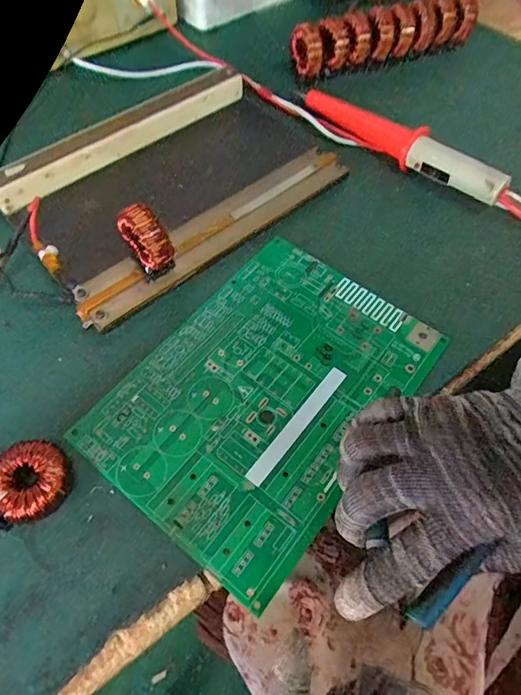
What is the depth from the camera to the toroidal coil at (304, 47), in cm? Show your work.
Edge pixels: (306, 21), (306, 79)
Actual span across the line of sight ≈ 6.9 cm
Span in pixels = 79 - 21 = 58 px
Focal length ≈ 460 px
Distance from the camera = focal length · actual span / span in pixels = 460 · 6.9 / 58 = 54.7 cm
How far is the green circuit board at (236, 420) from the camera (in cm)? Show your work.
Edge pixels: (341, 274), (160, 530)
Actual span across the line of sight ≈ 24.7 cm
Span in pixels = √((341 - 160)² + (530 - 274)²) = 314 px
Distance from the camera = focal length · actual span / span in pixels = 460 · 24.7 / 314 = 36.2 cm
